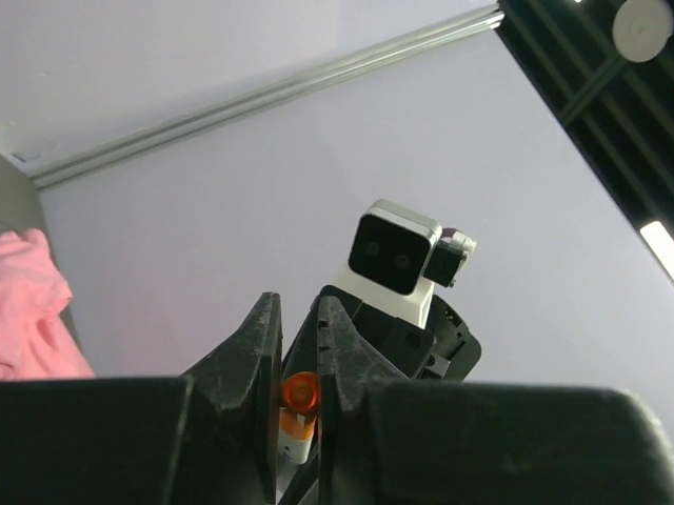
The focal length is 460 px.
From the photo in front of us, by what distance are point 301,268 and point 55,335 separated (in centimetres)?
37.2

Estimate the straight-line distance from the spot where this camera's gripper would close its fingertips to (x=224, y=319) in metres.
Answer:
0.60

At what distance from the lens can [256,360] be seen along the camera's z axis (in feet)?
0.30

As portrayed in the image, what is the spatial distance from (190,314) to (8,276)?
0.918ft

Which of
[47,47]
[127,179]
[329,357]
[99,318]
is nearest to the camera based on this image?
[329,357]

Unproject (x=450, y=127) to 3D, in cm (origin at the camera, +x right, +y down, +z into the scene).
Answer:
(21.2, -23.5, 87.6)

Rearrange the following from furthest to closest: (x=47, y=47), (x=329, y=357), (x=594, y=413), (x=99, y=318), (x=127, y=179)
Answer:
(x=127, y=179) > (x=99, y=318) > (x=47, y=47) > (x=329, y=357) > (x=594, y=413)

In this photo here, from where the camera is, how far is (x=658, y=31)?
1835mm

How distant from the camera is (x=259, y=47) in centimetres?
71.9

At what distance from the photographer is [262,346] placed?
0.10 m

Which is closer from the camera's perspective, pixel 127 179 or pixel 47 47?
pixel 47 47

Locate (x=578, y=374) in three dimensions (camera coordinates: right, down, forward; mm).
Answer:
(374, 189, 730)

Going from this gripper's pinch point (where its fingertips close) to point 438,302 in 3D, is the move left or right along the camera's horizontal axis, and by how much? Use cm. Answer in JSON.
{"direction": "right", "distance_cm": 8.1}

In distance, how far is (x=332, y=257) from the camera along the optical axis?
76.9 cm

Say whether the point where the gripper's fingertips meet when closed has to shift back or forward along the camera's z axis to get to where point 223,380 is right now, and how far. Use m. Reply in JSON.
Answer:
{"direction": "back", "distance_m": 0.068}

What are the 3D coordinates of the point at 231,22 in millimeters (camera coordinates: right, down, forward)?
(-155, -335, 652)

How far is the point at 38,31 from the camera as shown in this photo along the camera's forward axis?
1.730ft

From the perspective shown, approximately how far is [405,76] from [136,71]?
1.672ft

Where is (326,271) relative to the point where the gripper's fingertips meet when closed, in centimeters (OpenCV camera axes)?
(-0.5, 1.4, 61.1)

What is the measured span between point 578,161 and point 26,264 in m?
0.91

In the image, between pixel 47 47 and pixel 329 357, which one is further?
pixel 47 47

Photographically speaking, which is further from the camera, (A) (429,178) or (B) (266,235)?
(A) (429,178)

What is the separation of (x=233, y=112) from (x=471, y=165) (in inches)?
17.53

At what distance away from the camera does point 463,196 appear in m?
0.83

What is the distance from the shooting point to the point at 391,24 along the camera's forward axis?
822 millimetres

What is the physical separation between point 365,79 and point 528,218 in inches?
15.82

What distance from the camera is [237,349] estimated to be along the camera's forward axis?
0.324 ft
